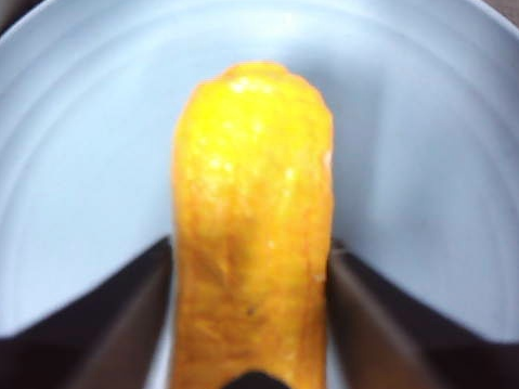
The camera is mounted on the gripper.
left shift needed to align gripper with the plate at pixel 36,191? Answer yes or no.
Yes
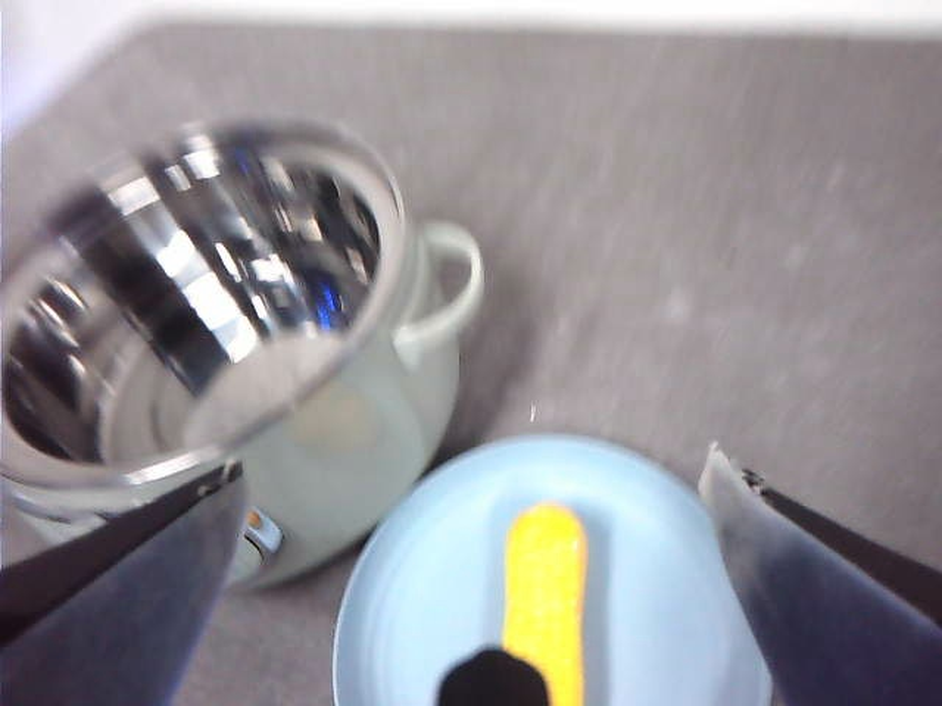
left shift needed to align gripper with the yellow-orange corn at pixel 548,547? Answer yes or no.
No
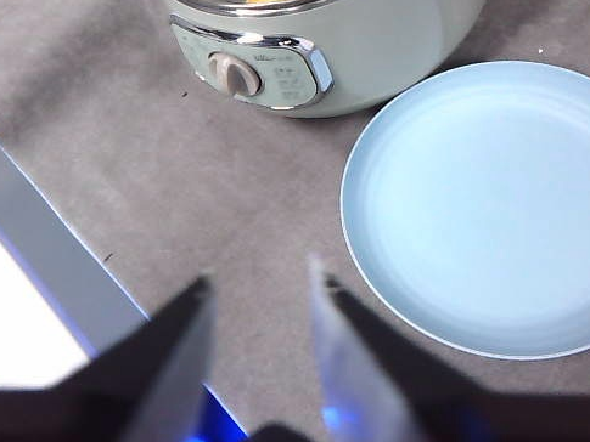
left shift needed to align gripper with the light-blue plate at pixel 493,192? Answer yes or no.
No
